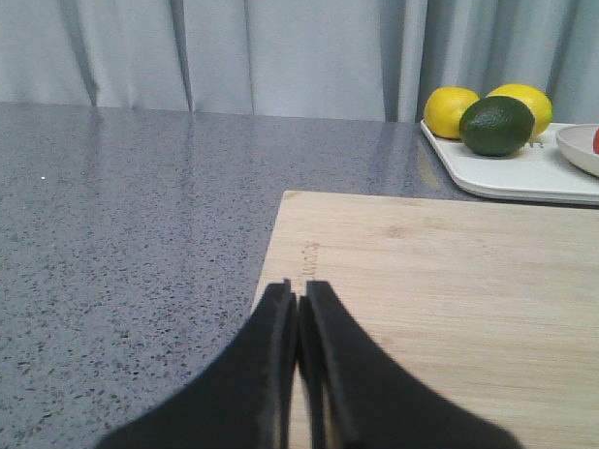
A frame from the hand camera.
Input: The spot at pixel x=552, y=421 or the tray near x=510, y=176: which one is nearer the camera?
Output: The spot at pixel x=552, y=421.
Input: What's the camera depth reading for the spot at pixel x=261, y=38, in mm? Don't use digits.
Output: Six hundred forty-nine millimetres.
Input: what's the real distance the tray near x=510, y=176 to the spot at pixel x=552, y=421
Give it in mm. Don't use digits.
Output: Three hundred thirty-four millimetres.
